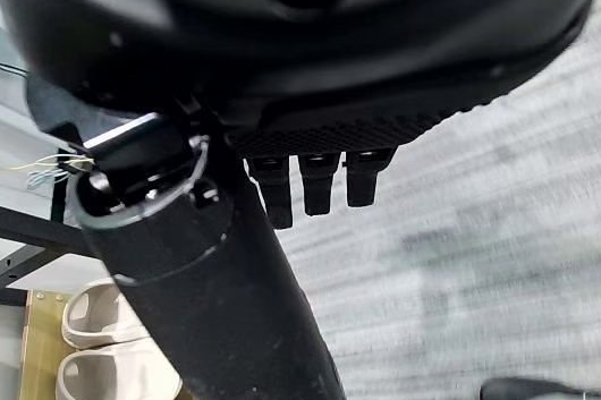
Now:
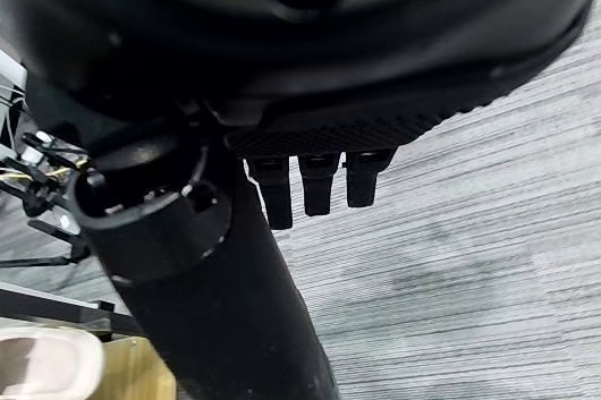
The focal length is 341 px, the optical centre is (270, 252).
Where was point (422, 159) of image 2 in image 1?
hidden
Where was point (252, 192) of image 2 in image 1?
on the gripper
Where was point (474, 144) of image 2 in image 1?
hidden
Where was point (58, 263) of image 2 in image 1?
hidden
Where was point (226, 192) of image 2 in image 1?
on the gripper
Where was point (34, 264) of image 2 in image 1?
hidden
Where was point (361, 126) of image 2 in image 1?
on the gripper
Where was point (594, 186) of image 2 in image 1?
out of view
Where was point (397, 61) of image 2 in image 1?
on the gripper
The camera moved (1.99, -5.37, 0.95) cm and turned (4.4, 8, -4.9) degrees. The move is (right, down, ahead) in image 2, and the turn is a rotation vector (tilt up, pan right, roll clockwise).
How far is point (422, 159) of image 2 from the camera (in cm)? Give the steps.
In image 1: hidden, so can't triangulate
Depth: about 69.1 cm
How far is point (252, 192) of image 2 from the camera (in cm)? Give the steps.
In image 1: it moves with the camera, so can't triangulate
Depth: about 7.7 cm
